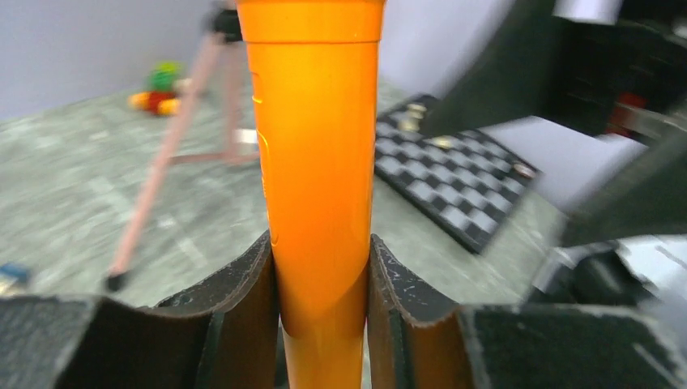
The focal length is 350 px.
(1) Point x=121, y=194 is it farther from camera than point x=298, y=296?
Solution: yes
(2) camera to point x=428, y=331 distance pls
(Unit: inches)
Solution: ~1.8 in
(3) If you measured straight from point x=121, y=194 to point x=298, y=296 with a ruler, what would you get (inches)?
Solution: ~18.5 in
